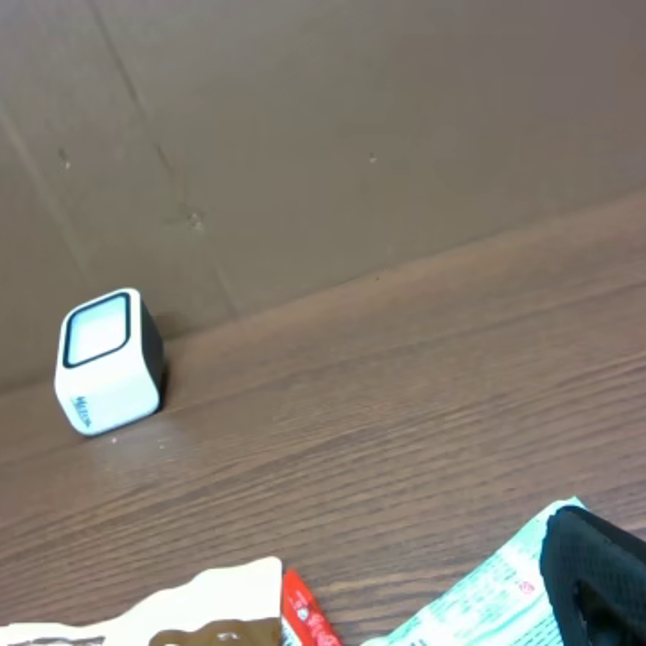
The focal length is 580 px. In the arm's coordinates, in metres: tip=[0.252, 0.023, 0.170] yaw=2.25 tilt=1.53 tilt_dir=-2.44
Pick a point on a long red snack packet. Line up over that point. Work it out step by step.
Long red snack packet: at (311, 619)
Spot straight below the gripper: below the image
Offset right in the image ≈ -0.047 m
Offset up in the image ≈ 0.111 m
Image right, in the arm's axes = (cos(yaw), sin(yaw)) = (cos(2.25), sin(2.25)) = (-0.628, 0.778)
Image up, in the arm's axes = (-sin(yaw), cos(yaw)) = (-0.778, -0.628)
Move = offset right * image right + offset up * image up = -0.047 * (-0.628, 0.778) + 0.111 * (-0.778, -0.628) = (-0.057, -0.106) m
Target = tip + move = (0.252, 0.023) + (-0.057, -0.106) = (0.195, -0.083) m
Length of the move = sqrt((-0.057)^2 + (-0.106)^2) = 0.120 m
Lined up before the move (within 0.02 m)? 0.120 >= 0.02, so no
